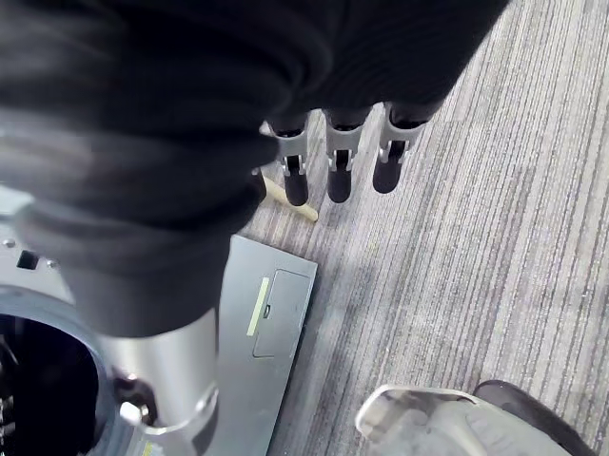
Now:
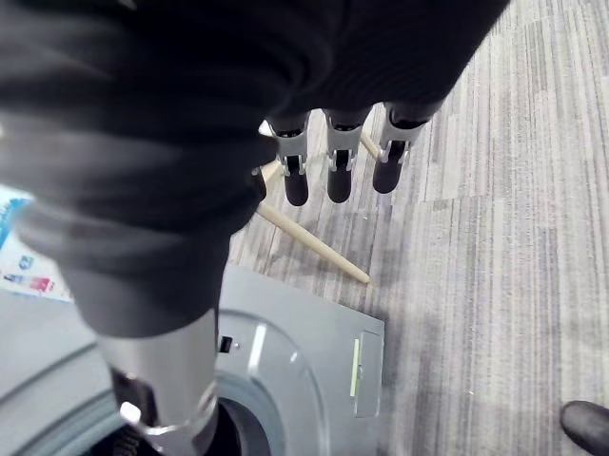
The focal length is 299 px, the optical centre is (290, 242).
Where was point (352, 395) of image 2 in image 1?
[250, 334]
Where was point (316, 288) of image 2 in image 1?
[269, 222]
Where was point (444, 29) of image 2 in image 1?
on the gripper
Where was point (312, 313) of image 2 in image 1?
hidden
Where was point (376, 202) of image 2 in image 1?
hidden
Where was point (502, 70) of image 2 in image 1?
out of view
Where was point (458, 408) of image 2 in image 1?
[370, 363]
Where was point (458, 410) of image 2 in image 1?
[370, 365]
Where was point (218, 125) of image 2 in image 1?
on the gripper
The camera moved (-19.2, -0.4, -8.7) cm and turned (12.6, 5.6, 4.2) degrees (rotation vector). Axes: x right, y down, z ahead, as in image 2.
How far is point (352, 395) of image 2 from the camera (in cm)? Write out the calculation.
In image 1: (250, 334)
Lens distortion: small
Without the rotation = (250, 334) rotated by (-12.6, -5.6, -4.2) degrees = (224, 419)
Shift in x = 224 - 352 = -128 px
Pixels from centre = 224 - 290 = -66 px
Depth = (focal length * move right - pixels from centre * move ahead) / shift = (299 * (-19.2) - (-66) * (-8.7)) / (-128) = (-5740.8 - 574.2) / (-128) = -6315 / (-128) = 49.3 cm
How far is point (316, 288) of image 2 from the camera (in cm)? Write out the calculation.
In image 1: (269, 222)
Lens distortion: small
Without the rotation = (269, 222) rotated by (-12.6, -5.6, -4.2) degrees = (240, 291)
Shift in x = 240 - 316 = -76 px
Pixels from centre = 240 - 290 = -50 px
Depth = (focal length * move right - pixels from centre * move ahead) / shift = (299 * (-19.2) - (-50) * (-8.7)) / (-76) = (-5740.8 - 435) / (-76) = -6175.8 / (-76) = 81.3 cm
